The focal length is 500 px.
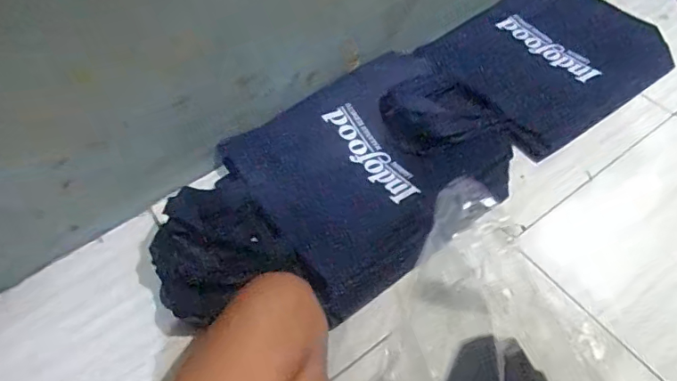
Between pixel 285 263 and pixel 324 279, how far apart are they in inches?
2.29

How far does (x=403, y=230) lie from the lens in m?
0.716

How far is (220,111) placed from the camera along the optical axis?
2.498ft

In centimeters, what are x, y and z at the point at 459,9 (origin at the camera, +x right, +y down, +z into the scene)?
(23.2, -34.8, 95.9)

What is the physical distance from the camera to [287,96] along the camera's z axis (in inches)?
32.19

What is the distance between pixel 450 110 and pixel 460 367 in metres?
0.466

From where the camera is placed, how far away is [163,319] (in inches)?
27.08

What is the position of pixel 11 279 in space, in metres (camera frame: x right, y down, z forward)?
(-0.474, 0.128, 0.722)

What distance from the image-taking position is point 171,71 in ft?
2.212

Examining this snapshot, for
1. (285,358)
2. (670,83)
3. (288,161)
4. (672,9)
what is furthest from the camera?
(672,9)

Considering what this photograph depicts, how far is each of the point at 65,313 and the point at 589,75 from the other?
3.128ft

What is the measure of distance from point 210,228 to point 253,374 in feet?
0.722

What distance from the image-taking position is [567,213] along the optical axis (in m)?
0.754

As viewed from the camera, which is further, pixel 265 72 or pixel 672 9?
pixel 672 9

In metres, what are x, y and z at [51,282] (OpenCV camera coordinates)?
(-0.427, 0.137, 0.741)

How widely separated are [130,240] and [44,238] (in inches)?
4.44

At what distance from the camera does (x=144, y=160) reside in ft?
2.432

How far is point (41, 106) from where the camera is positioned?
61.2 cm

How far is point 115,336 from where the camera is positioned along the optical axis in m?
0.686

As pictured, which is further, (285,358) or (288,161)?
(288,161)

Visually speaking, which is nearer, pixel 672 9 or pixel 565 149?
pixel 565 149

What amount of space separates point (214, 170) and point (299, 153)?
0.148 meters

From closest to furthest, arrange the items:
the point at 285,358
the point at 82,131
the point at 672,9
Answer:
the point at 285,358 < the point at 82,131 < the point at 672,9
